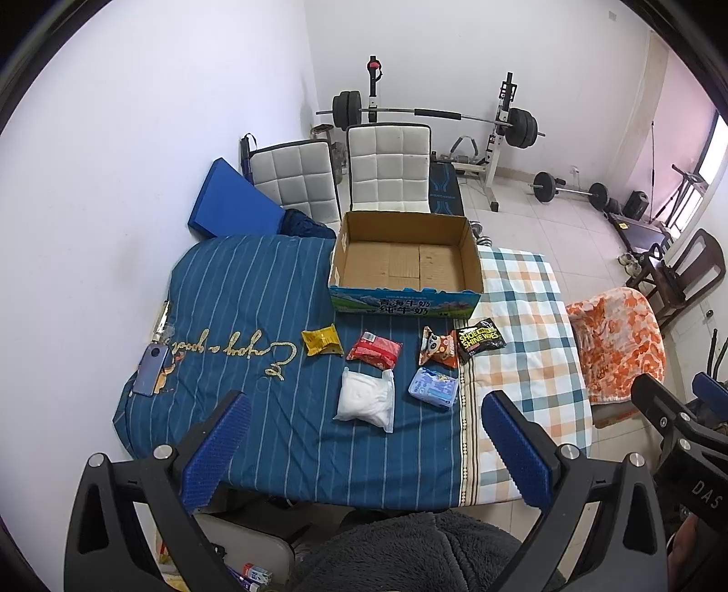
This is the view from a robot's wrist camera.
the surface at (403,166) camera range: 49.4 inches
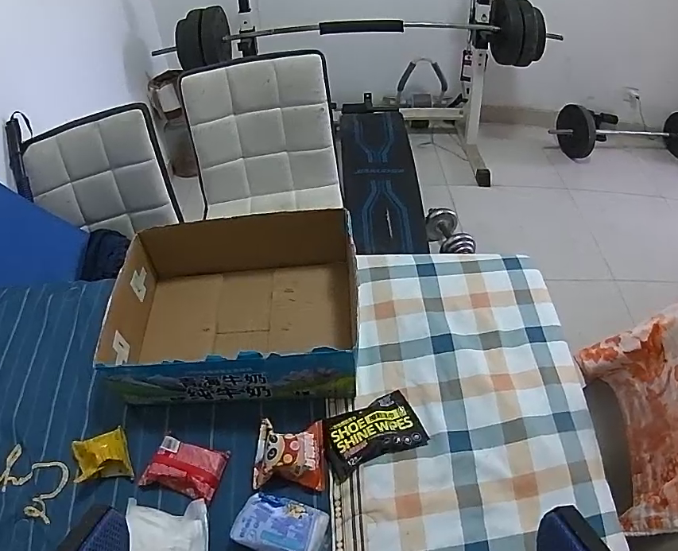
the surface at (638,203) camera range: 80.1 inches
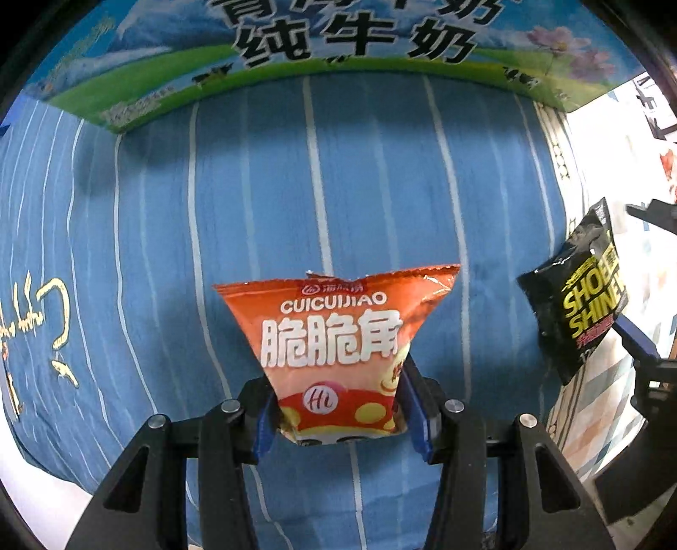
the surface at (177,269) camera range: 8.4 inches
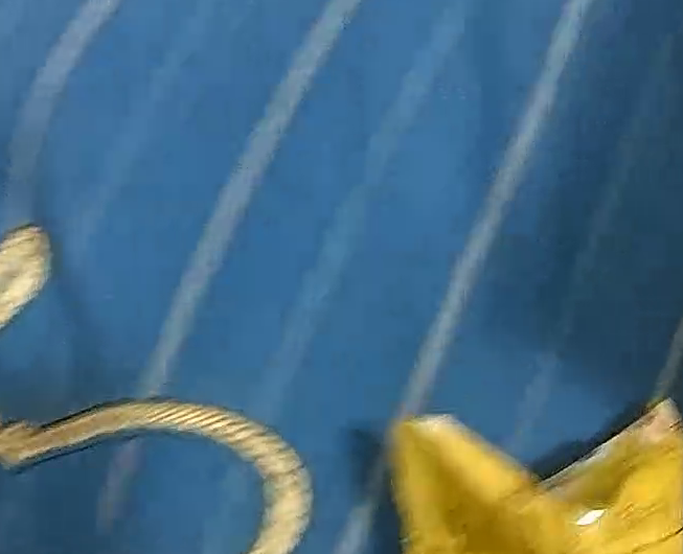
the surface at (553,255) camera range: 7.6 inches
